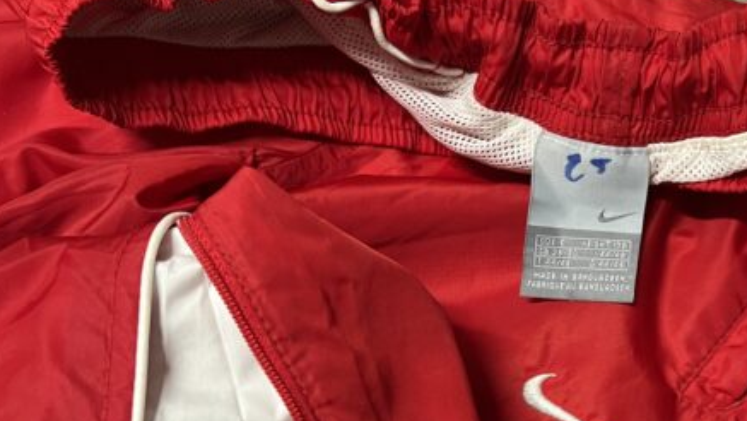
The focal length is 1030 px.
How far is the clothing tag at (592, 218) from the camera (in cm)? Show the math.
Endpoints: (593, 143), (577, 301)
Real size ≈ 6.4 cm
Size in pixels = √((593 − 577)² + (301 − 143)²) = 159 px
Distance = focal length × real size / size in pixels = 1030 × 6.4 / 159 = 41.5 cm
